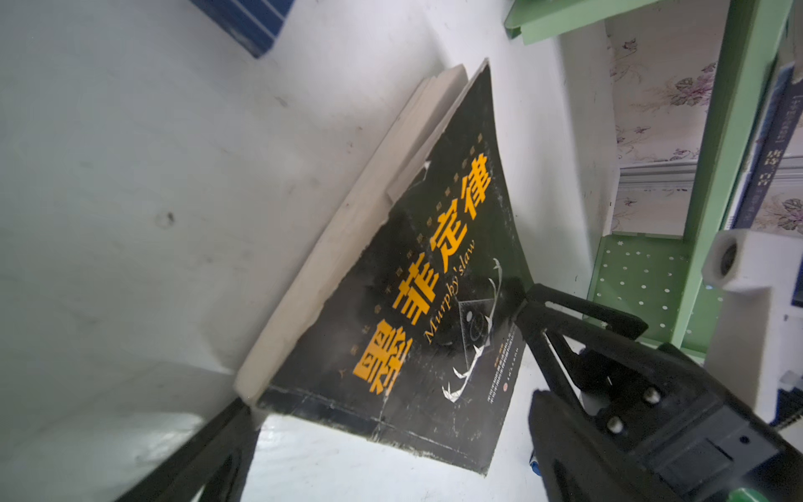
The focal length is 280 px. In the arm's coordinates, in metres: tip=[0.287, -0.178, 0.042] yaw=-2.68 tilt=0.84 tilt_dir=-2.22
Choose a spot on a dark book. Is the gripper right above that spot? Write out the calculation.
Dark book: pixel (400, 368)
Going straight down, the gripper lands at: (359, 387)
Offset right in the image ≈ 0.022 m
Offset up in the image ≈ -0.002 m
Image right, in the arm's axes = (cos(yaw), sin(yaw)) = (cos(-2.68), sin(-2.68)) = (-0.895, -0.445)
Image up, in the arm's axes = (-sin(yaw), cos(yaw)) = (0.445, -0.895)
Move = offset right * image right + offset up * image up = 0.022 * (-0.895, -0.445) + (-0.002) * (0.445, -0.895) = (-0.021, -0.008) m
Goal = tip + move = (0.287, -0.178) + (-0.021, -0.008) = (0.266, -0.186) m
Length of the move = sqrt((-0.021)^2 + (-0.008)^2) = 0.022 m
Lined up (within 0.02 m)? 0.022 >= 0.02, so no
